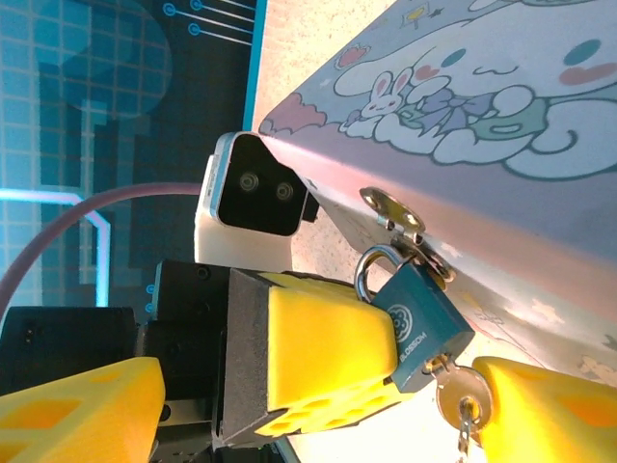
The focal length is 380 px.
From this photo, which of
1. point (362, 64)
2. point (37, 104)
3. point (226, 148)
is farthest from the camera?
point (37, 104)

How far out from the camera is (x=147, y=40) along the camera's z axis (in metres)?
0.58

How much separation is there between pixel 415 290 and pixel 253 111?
0.59m

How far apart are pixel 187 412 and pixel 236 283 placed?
5.6 centimetres

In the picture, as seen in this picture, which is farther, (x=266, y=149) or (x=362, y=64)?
(x=266, y=149)

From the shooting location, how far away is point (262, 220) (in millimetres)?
172

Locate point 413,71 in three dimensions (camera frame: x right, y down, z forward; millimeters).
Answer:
(31, -49, 112)

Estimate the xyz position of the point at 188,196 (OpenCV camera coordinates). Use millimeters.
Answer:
(-216, -70, 672)

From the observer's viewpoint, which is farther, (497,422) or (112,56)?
(112,56)

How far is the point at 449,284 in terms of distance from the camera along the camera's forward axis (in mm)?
104

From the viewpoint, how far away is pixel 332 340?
101mm

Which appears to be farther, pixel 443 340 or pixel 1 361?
pixel 1 361

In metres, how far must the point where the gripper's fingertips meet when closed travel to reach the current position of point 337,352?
0.01

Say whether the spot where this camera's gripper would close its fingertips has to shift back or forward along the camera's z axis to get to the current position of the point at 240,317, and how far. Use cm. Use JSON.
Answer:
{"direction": "forward", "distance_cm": 3.3}

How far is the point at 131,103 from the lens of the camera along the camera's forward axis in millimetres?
595

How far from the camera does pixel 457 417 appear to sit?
0.09 meters

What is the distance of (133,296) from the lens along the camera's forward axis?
67.7cm

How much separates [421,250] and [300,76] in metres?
0.41

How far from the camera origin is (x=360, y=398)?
0.358 feet

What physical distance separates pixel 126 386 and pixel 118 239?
0.63 m

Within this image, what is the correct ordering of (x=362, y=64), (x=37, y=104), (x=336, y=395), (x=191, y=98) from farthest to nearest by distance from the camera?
(x=191, y=98) > (x=37, y=104) > (x=362, y=64) > (x=336, y=395)

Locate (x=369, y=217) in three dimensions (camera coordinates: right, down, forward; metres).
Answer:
(0.018, -0.005, 0.115)

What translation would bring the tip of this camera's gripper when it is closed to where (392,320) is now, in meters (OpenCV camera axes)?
(0.020, -0.012, 0.006)

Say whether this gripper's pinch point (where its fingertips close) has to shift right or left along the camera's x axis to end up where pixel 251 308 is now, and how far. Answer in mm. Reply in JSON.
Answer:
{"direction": "left", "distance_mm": 20}

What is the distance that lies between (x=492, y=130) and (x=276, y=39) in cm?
52.1

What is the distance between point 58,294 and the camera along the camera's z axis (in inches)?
24.48

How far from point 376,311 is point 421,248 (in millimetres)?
20
